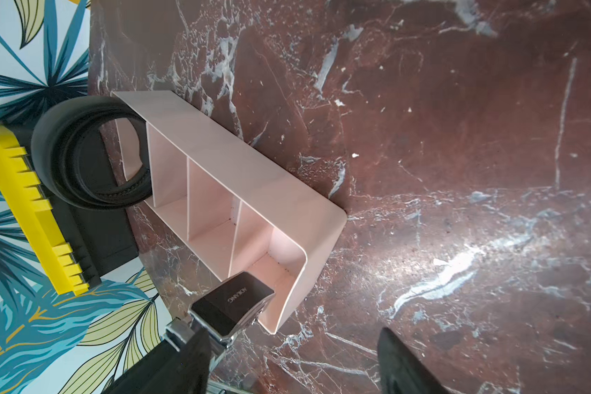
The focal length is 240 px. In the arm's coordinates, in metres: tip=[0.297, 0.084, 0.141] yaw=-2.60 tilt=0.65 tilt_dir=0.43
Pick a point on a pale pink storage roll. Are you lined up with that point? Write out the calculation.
Pale pink storage roll: at (253, 173)
Spot straight below the gripper: (391, 219)
Gap right in the picture ≈ -0.118 m
Gap up in the picture ≈ 0.025 m
Picture right, in the arm's axes = (cos(yaw), sin(yaw)) = (cos(-2.60), sin(-2.60)) = (-0.857, -0.516)
Picture up, in the arm's axes = (-sin(yaw), cos(yaw)) = (0.516, -0.857)
Move = gap right × picture right + gap up × picture up = -0.118 × (-0.857, -0.516) + 0.025 × (0.516, -0.857) = (0.114, 0.039) m
New position = tip + move = (0.297, 0.084) + (0.114, 0.039) = (0.411, 0.123) m
Distance to move = √(0.114² + 0.039²) = 0.120 m
Lined up (within 0.02 m)? 0.120 ≥ 0.02, so no
